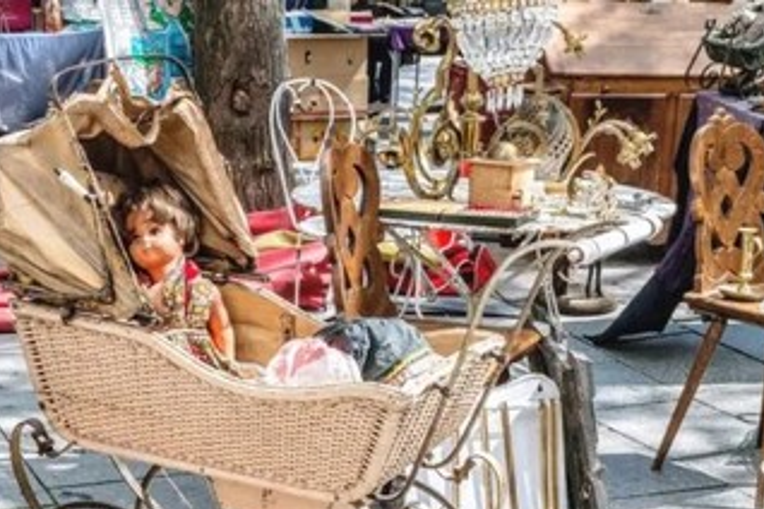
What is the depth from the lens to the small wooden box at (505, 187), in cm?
502.0
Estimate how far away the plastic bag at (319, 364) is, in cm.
350.0
